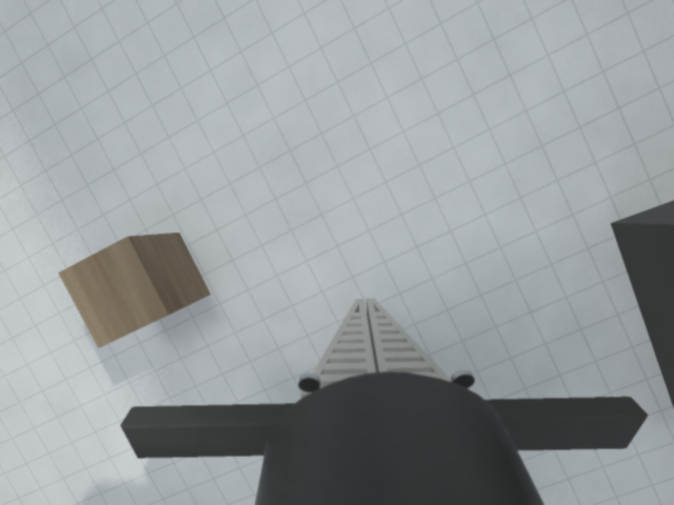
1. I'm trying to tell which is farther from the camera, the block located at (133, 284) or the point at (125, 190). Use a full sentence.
Checking the block located at (133, 284) against the point at (125, 190), the farther from the camera turns out to be the point at (125, 190).
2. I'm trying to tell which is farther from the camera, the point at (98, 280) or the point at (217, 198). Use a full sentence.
Checking the point at (98, 280) against the point at (217, 198), the farther from the camera turns out to be the point at (217, 198).
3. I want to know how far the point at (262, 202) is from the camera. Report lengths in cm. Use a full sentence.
The camera is separated from the point at (262, 202) by 13.6 centimeters.
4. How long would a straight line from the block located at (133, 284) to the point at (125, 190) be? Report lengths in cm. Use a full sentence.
The distance separating the block located at (133, 284) and the point at (125, 190) is roughly 5.3 centimeters.
